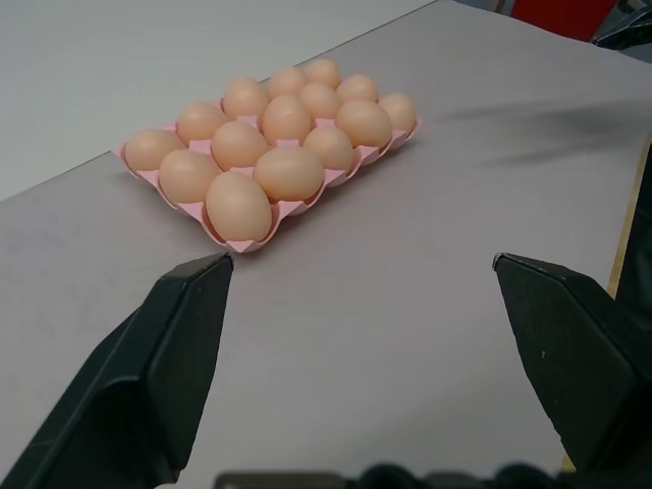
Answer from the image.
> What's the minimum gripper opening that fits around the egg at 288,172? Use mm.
47 mm wide.
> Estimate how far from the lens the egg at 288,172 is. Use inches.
The camera is 10.6 in from the egg at 288,172.
